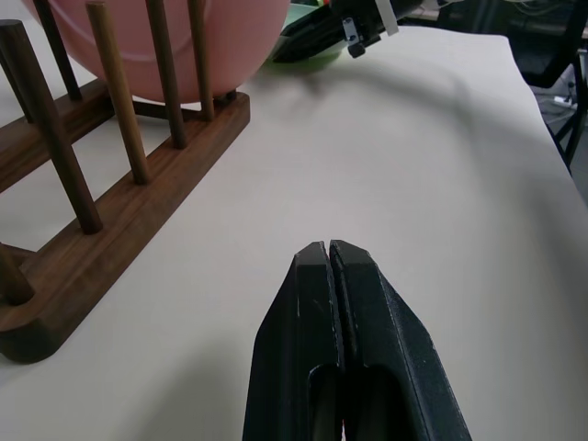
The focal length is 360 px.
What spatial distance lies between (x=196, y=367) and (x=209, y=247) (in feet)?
0.200

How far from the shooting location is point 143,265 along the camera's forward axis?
6.37 inches

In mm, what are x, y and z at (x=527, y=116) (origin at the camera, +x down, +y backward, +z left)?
(-93, -319, -208)

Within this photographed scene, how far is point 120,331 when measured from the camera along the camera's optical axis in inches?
5.37

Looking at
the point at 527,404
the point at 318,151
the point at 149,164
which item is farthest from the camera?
the point at 318,151

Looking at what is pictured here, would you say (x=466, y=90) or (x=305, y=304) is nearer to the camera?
(x=305, y=304)

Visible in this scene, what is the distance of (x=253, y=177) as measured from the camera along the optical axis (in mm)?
220

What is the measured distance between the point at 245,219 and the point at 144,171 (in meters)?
0.054

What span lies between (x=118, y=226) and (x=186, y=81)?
11.8cm

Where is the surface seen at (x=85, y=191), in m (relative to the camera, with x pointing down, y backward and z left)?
(-0.011, -0.140, 0.080)

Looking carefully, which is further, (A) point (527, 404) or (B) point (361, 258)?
(A) point (527, 404)

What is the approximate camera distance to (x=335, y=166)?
23.4 cm

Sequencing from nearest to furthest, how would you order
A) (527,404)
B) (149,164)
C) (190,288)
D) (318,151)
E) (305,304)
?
1. (305,304)
2. (527,404)
3. (190,288)
4. (149,164)
5. (318,151)

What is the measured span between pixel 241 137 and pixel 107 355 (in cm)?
17.0

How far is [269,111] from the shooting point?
291 mm

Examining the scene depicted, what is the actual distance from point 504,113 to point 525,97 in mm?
58

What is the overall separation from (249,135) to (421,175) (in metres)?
0.121

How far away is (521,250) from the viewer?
18.5 centimetres

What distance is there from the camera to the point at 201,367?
127 mm

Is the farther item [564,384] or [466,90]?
[466,90]

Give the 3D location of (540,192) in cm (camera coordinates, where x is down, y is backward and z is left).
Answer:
(-1.8, -22.7, -15.6)

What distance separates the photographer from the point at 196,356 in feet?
0.426

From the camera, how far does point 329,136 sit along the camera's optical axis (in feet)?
0.872
